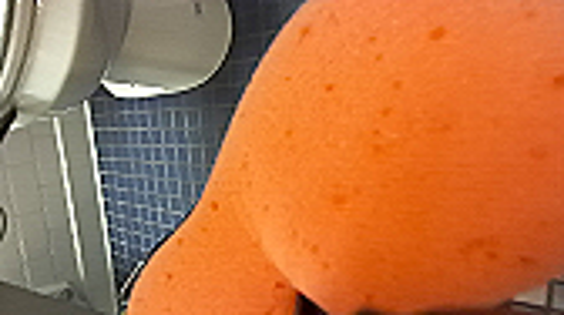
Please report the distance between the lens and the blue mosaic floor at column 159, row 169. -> 928 mm.
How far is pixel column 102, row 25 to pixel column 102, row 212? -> 910 mm.
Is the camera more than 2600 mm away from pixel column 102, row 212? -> No.
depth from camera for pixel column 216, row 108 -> 767 mm.
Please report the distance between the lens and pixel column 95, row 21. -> 406 mm.
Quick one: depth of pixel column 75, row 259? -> 1055 mm.
